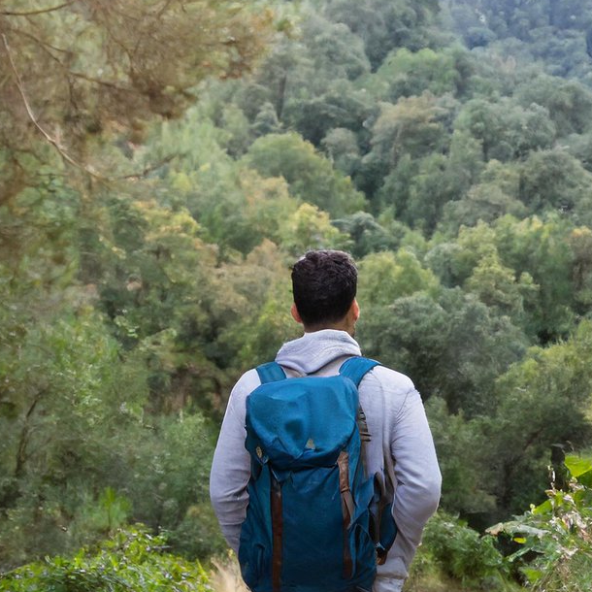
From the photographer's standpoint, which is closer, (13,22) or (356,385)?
(356,385)

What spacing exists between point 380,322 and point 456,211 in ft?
68.1

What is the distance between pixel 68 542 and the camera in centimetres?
1672

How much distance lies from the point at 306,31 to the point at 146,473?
4612cm

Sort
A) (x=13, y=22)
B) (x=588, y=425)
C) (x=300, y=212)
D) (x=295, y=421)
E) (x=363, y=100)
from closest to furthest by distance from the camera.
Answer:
(x=295, y=421) < (x=13, y=22) < (x=588, y=425) < (x=300, y=212) < (x=363, y=100)

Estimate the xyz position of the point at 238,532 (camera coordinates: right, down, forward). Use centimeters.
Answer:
(-15, 61, 297)

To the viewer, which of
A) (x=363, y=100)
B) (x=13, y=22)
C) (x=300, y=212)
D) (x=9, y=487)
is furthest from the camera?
(x=363, y=100)

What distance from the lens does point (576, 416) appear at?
30588mm

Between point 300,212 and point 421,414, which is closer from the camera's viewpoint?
point 421,414

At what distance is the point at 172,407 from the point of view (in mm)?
31423

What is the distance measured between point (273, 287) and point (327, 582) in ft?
102

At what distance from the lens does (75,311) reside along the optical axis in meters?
21.2

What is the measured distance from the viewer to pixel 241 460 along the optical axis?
9.66 ft

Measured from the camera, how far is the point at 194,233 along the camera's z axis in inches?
1443

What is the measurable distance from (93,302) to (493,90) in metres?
41.0

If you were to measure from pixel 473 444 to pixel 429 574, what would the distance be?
12694 mm

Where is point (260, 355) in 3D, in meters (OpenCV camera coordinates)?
(-0.99, 1.67, 32.26)

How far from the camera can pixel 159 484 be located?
20677mm

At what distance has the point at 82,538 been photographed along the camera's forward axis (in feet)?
53.6

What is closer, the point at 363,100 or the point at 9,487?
the point at 9,487

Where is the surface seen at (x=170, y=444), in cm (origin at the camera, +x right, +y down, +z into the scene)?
(-240, 284, 2190)

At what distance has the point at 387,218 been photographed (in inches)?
1983

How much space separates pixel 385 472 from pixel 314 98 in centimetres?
5770
